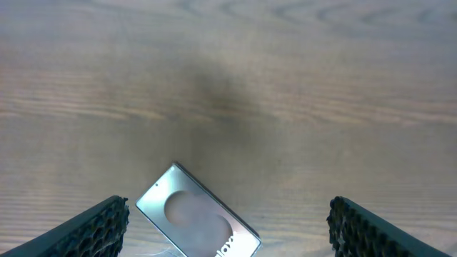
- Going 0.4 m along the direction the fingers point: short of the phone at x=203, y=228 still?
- No.
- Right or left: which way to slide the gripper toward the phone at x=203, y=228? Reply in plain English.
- From the hand's current position, the phone at x=203, y=228 is to the left.
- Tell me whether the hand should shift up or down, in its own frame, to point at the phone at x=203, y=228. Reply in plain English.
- In the tool frame, pointing straight at the phone at x=203, y=228 requires the gripper to move down.
